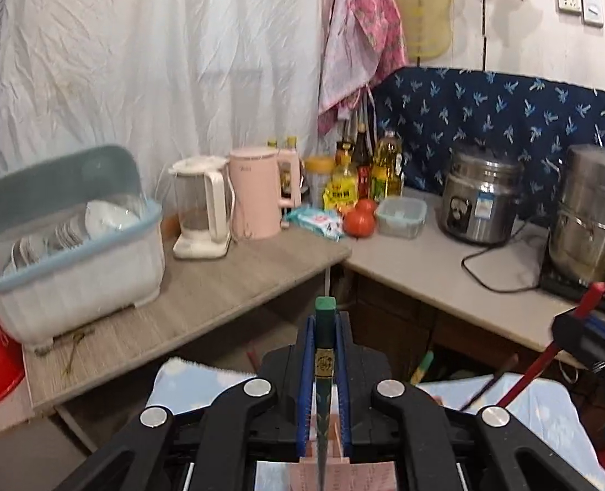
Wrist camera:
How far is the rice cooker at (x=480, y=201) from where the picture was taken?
I'd say 854mm.

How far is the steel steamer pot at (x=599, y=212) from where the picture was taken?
I'd say 537mm.

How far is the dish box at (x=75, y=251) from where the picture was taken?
I'd say 484mm.

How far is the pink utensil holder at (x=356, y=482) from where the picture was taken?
I'd say 325mm.

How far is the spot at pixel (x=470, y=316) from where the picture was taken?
I'd say 661mm.

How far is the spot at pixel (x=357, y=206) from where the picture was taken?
I'd say 1038mm.

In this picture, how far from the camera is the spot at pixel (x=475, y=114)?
1031mm from the camera.

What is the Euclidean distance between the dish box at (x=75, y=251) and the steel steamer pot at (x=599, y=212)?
About 1049mm apart.

